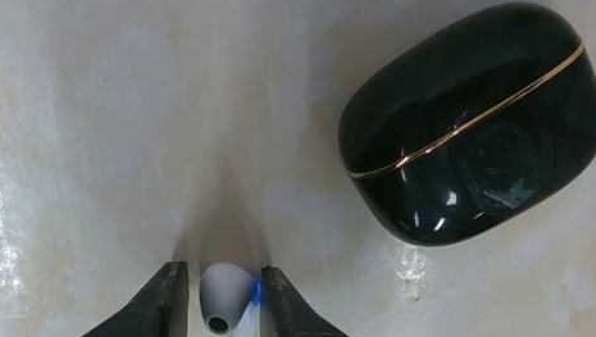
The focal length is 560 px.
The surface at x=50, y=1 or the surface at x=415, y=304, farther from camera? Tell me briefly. That's the surface at x=415, y=304.
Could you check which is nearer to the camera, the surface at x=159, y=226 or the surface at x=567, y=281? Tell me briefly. Closer: the surface at x=159, y=226
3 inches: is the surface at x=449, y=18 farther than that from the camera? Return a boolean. True
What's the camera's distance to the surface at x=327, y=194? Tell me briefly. 5.7 inches, roughly.
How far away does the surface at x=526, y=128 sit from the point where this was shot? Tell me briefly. 4.7 inches or so.
